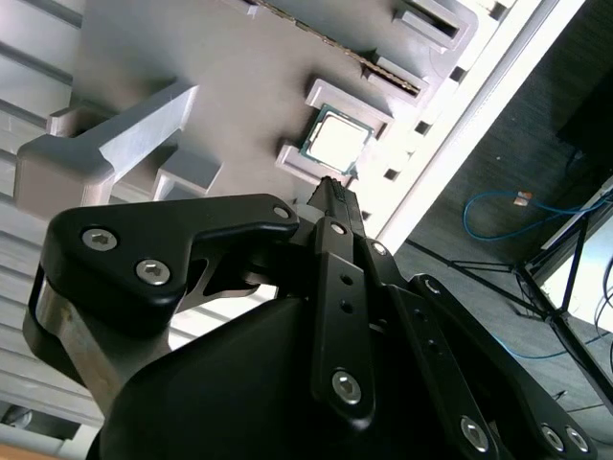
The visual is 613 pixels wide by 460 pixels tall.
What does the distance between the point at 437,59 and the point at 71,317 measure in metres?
0.241

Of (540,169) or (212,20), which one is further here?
(540,169)

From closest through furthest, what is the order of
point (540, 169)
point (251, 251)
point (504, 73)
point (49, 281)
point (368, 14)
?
1. point (49, 281)
2. point (251, 251)
3. point (368, 14)
4. point (504, 73)
5. point (540, 169)

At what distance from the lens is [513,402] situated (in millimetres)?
87

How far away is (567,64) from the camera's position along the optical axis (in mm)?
1011

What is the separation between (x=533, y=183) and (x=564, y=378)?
3.460 ft

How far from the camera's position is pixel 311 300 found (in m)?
0.091

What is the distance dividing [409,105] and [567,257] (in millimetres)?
1187

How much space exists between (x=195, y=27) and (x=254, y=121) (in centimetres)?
6.6

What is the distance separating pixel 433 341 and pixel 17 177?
0.147 meters

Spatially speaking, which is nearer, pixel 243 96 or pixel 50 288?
pixel 50 288

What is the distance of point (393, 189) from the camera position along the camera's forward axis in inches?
11.48

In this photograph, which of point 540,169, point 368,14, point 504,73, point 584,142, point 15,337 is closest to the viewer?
point 368,14

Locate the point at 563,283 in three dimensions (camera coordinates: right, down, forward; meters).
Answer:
(0.836, 0.182, 1.215)

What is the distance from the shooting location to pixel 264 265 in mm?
113

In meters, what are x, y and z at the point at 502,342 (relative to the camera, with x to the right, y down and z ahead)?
(0.826, 0.485, 1.577)

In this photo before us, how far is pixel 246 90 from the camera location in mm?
250

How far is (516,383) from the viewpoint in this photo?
9.1 cm

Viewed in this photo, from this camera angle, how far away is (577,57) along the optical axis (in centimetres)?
100.1

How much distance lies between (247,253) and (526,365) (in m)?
1.933

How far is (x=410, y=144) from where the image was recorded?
0.272 meters

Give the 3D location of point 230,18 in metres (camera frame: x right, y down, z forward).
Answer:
(-0.046, -0.126, 0.229)

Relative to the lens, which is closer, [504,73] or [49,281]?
[49,281]
